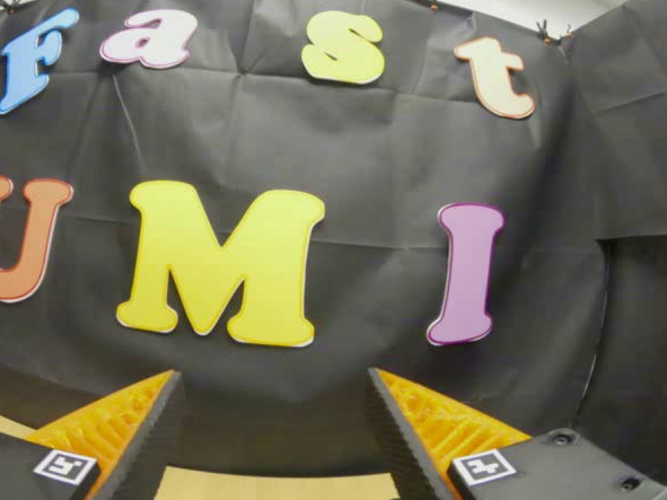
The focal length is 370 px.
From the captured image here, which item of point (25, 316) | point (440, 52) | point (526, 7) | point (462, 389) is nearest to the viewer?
point (25, 316)

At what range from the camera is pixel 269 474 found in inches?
22.24

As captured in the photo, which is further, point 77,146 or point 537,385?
point 537,385

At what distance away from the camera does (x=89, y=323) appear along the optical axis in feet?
1.72

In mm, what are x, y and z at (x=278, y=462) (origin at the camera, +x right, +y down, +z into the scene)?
(-84, 457, 567)

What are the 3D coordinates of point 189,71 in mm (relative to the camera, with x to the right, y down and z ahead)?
(-282, -412, 606)

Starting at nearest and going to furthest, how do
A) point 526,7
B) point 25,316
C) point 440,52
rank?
point 25,316 → point 440,52 → point 526,7

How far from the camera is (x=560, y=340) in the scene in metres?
0.67

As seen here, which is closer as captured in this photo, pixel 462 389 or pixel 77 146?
pixel 77 146

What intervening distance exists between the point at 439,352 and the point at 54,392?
74.0 centimetres

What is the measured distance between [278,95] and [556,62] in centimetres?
89.5

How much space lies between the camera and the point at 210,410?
545mm

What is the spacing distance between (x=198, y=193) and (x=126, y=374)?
0.39m

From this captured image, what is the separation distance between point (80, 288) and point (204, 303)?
238 millimetres

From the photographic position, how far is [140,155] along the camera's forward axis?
0.57 metres

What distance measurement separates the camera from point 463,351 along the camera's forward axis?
63.9 centimetres

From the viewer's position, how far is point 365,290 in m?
0.62

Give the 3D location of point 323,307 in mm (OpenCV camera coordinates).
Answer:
(-15, 110, 601)

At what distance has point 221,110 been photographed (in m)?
0.62

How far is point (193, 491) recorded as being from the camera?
0.48 m

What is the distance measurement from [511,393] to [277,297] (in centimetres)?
55.1

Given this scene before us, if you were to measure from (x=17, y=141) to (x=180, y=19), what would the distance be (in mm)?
473

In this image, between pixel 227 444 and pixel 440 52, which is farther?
pixel 440 52
